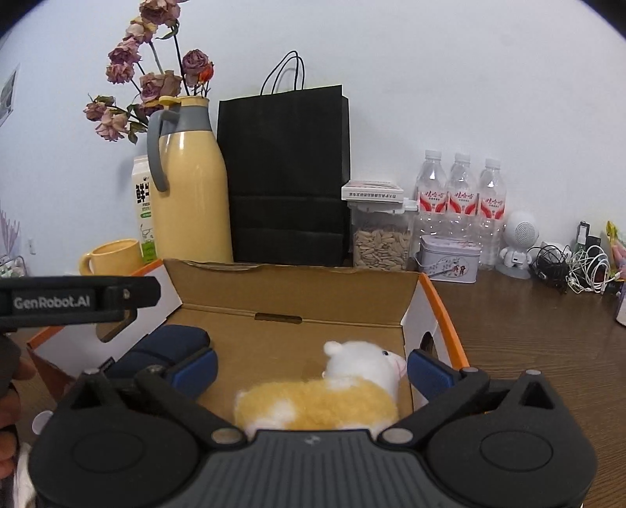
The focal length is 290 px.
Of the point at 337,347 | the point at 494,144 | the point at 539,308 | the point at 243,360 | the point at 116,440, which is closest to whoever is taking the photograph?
the point at 116,440

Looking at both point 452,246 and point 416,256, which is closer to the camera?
point 452,246

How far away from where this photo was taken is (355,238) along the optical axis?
1.616ft

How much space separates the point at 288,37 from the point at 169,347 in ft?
2.118

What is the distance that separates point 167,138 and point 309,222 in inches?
11.15

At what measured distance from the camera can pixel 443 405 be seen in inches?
2.66

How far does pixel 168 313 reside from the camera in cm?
34.0

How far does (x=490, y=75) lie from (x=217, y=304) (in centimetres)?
67.5

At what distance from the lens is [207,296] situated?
0.357 metres

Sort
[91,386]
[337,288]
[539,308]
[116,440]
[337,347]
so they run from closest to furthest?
[116,440]
[91,386]
[337,347]
[337,288]
[539,308]

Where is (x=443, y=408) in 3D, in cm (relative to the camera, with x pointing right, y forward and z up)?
(3.4, 6.6, -3.3)

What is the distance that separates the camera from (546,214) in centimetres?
48.1

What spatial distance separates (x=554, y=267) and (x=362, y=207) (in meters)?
0.423

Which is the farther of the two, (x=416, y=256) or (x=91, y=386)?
(x=416, y=256)

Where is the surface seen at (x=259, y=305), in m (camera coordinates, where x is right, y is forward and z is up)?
(-0.066, 0.349, -0.028)

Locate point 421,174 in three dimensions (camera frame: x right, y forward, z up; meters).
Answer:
(0.212, 0.519, 0.213)

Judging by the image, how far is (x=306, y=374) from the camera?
25.9 centimetres

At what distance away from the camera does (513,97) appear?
0.408 metres

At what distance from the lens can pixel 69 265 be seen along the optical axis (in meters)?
0.912

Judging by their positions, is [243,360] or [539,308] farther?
[539,308]

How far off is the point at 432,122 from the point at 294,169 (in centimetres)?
30.0

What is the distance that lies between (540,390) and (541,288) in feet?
1.723

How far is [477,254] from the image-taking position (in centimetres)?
44.0
